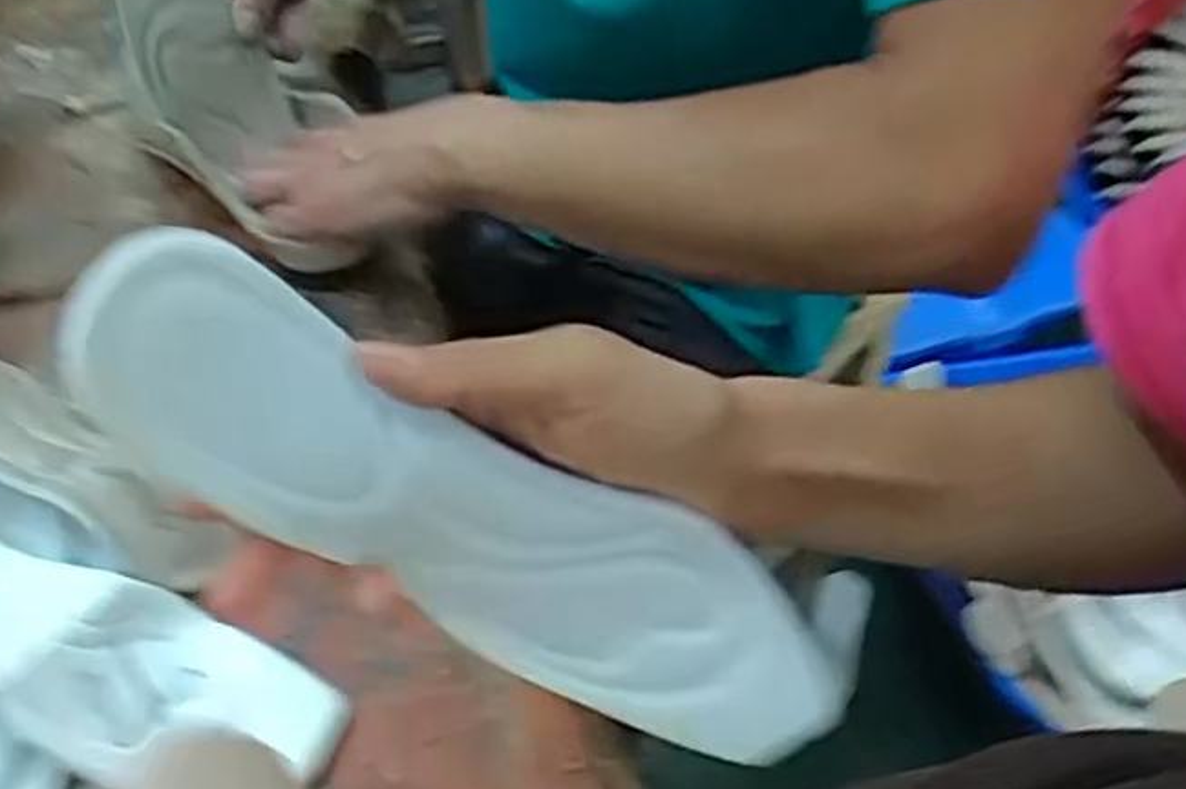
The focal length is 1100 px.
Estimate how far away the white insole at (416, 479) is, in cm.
30.3
